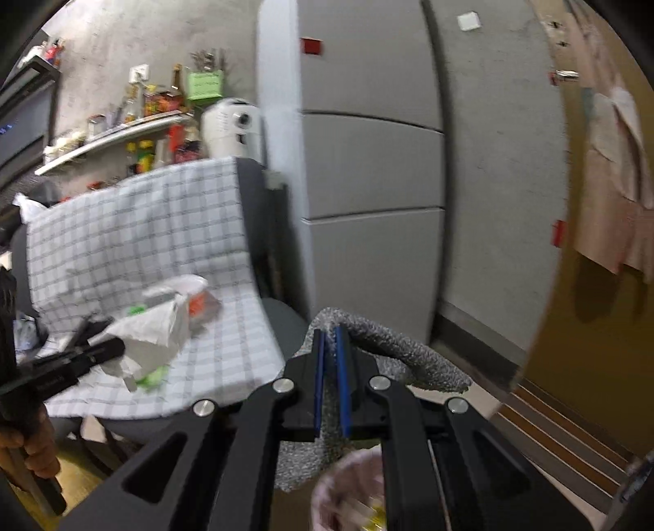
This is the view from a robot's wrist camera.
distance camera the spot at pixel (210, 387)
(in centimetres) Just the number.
29.6

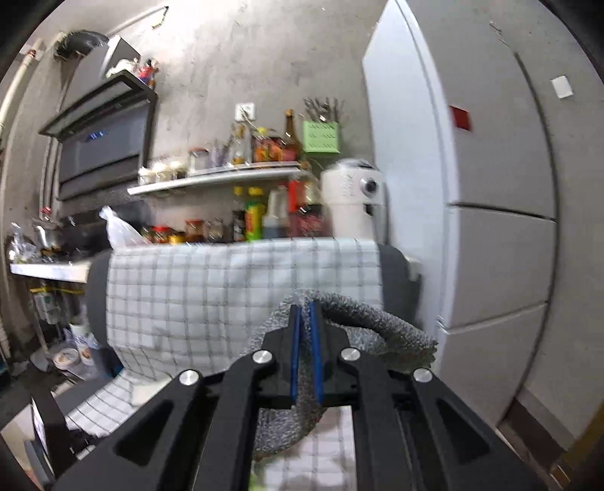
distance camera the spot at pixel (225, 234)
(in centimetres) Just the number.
91.5

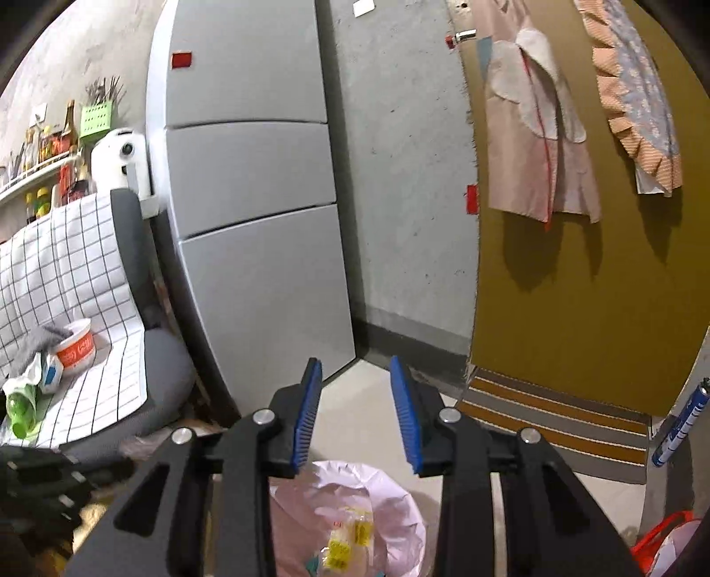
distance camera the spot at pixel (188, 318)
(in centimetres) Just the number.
65.0

